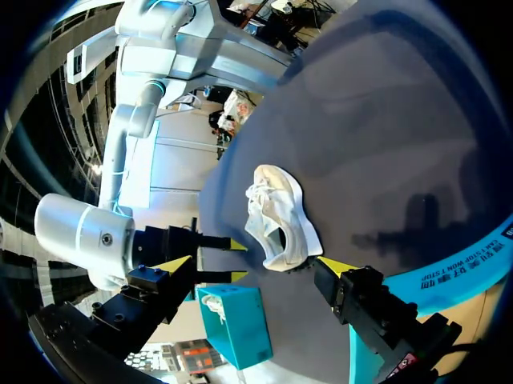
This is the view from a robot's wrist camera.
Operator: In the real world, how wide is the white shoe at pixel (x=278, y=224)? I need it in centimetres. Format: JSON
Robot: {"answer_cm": 13.7}
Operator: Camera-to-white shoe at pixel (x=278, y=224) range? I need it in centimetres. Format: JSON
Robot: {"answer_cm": 32.3}
